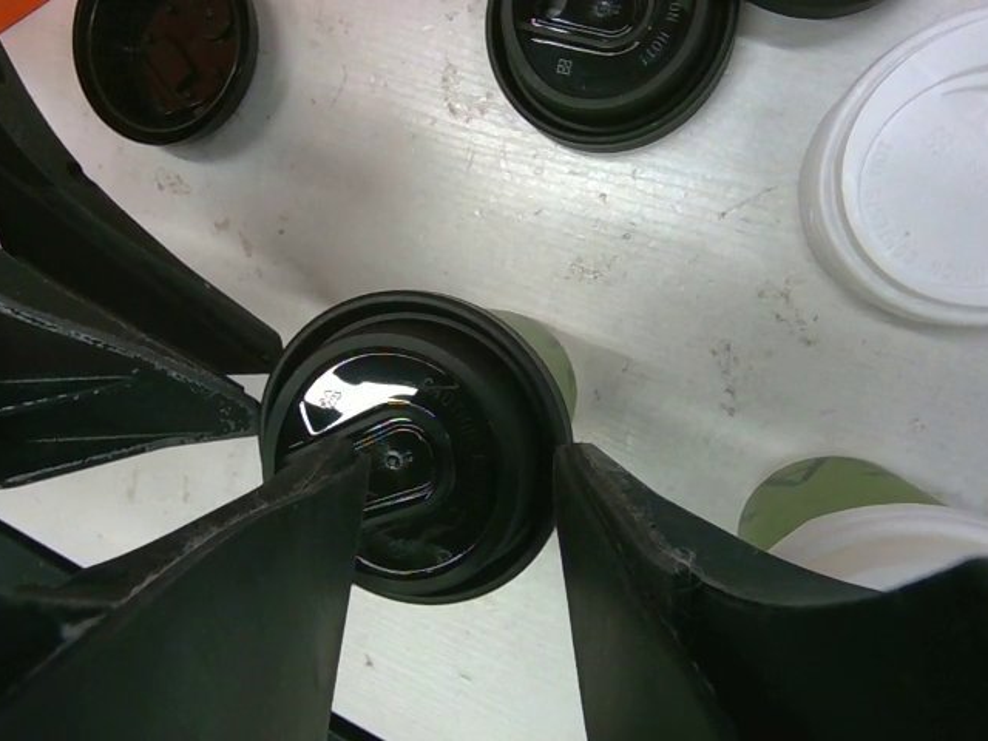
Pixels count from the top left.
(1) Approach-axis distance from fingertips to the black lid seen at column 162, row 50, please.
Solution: 228 mm
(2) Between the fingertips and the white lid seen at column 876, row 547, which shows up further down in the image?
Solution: the white lid seen at column 876, row 547
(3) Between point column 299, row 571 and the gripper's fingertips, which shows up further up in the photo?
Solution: the gripper's fingertips
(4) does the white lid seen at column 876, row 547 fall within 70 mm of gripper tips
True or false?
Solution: false
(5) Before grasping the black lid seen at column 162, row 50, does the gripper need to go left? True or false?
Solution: true
